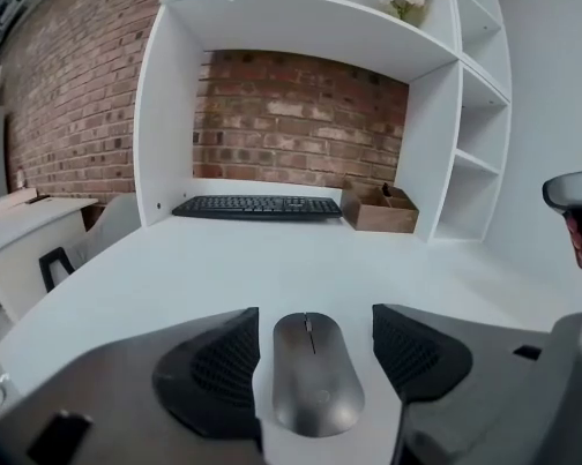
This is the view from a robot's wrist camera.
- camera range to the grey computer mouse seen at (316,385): 9.5 centimeters.
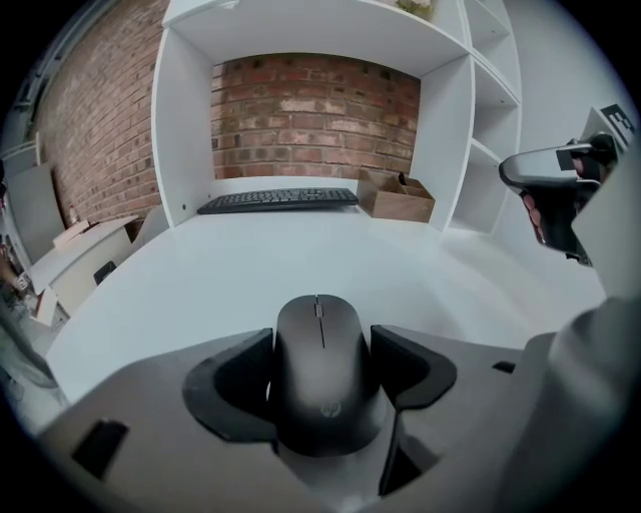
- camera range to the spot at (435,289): 16.8 centimeters.
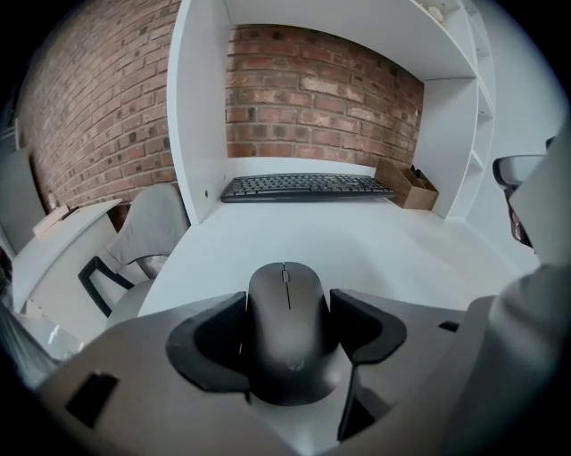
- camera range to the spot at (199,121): 16.9 centimeters.
